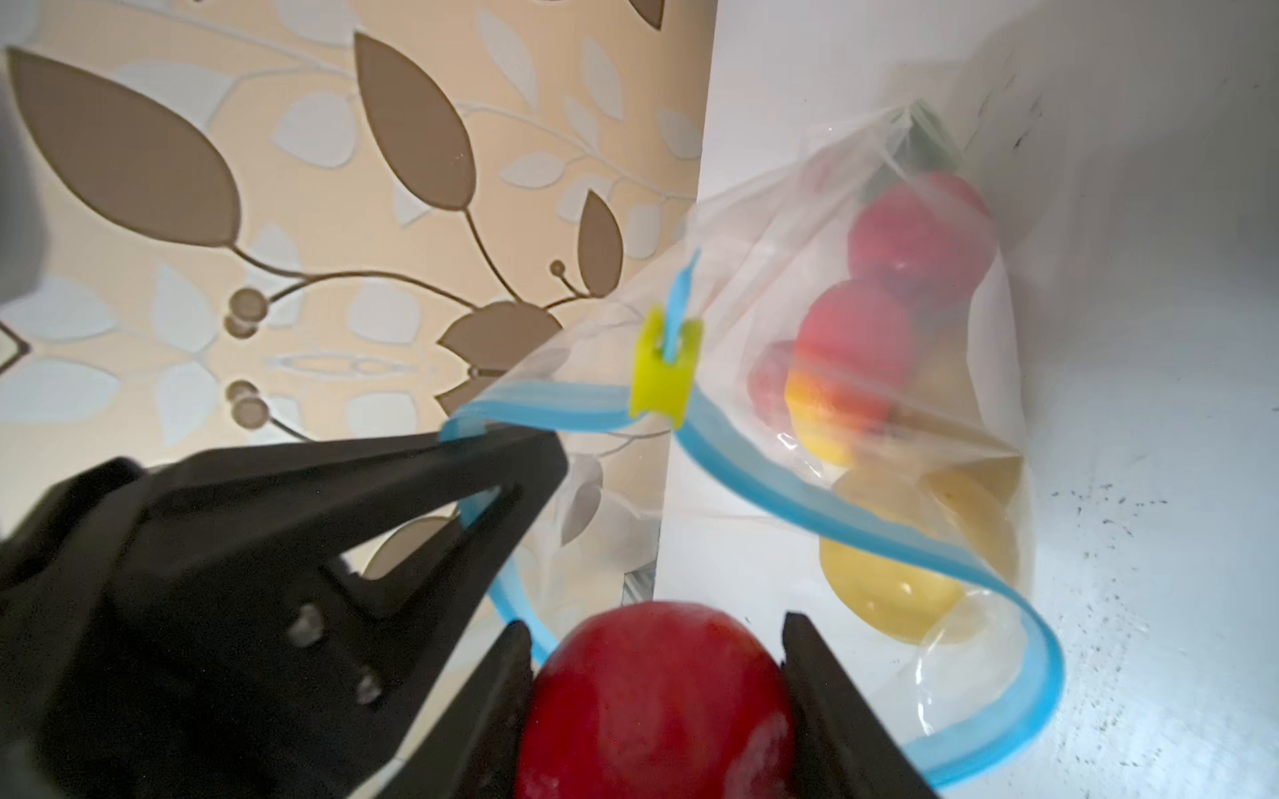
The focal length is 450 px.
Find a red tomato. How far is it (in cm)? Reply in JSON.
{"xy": [659, 714], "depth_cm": 7.1}
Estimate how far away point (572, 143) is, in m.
0.501
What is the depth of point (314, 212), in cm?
40.9
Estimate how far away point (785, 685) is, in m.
0.082
